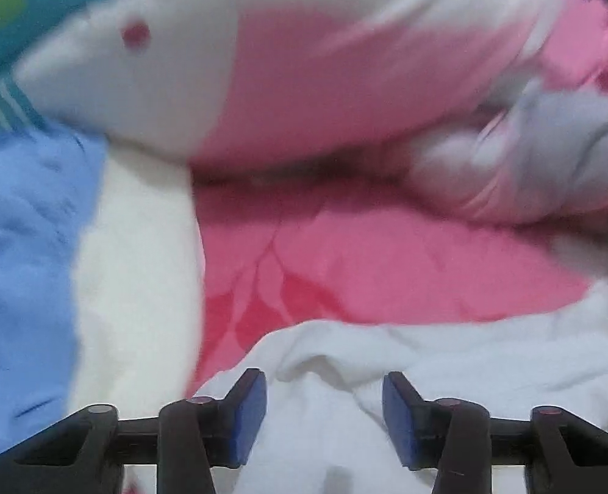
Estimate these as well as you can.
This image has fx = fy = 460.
> How far apart are pixel [439, 49] and the pink bed at [384, 252] in real space, point to point (cm)? Round it. Return JSON.
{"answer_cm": 17}
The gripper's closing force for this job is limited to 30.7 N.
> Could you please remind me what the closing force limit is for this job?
30.7 N
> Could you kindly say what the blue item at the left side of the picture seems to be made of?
It seems to be made of soft fabric.
> How far away from the viewer does the point at [475, 361] sit (cm)? Round it. Return JSON.
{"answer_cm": 26}
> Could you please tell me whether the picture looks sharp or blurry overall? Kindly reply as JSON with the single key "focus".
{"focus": "blurry"}
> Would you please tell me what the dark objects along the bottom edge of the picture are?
Gripper fingers
